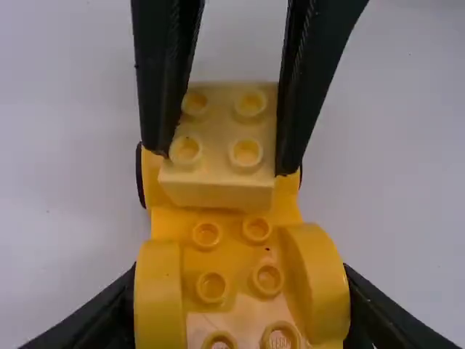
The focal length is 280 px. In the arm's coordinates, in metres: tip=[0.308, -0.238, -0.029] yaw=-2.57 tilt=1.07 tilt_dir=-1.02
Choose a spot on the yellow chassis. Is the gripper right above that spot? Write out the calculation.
Yellow chassis: at (203, 255)
Going straight down, the gripper lands at: (240, 280)
Offset right in the picture ≈ -0.011 m
Offset up in the picture ≈ 0.003 m
Picture right, in the arm's axes = (cos(yaw), sin(yaw)) = (cos(-2.57), sin(-2.57)) = (-0.841, -0.541)
Picture up, in the arm's axes = (-sin(yaw), cos(yaw)) = (0.541, -0.841)
Move = offset right × picture right + offset up × picture up = -0.011 × (-0.841, -0.541) + 0.003 × (0.541, -0.841) = (0.011, 0.003) m
New position = tip + move = (0.308, -0.238) + (0.011, 0.003) = (0.319, -0.235) m
Distance to move = √(0.011² + 0.003²) = 0.011 m
Lined up (within 0.02 m)? 0.011 < 0.02, so yes
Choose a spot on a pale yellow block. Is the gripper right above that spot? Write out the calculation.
Pale yellow block: at (216, 123)
Going straight down, the gripper lands at: (240, 280)
Offset right in the picture ≈ -0.009 m
Offset up in the picture ≈ 0.034 m
Picture right, in the arm's axes = (cos(yaw), sin(yaw)) = (cos(-2.57), sin(-2.57)) = (-0.841, -0.541)
Picture up, in the arm's axes = (-sin(yaw), cos(yaw)) = (0.541, -0.841)
Move = offset right × picture right + offset up × picture up = -0.009 × (-0.841, -0.541) + 0.034 × (0.541, -0.841) = (0.026, -0.024) m
New position = tip + move = (0.308, -0.238) + (0.026, -0.024) = (0.334, -0.262) m
Distance to move = √(0.026² + (-0.024)²) = 0.035 m
Lined up (within 0.02 m)? 0.035 ≥ 0.02, so no
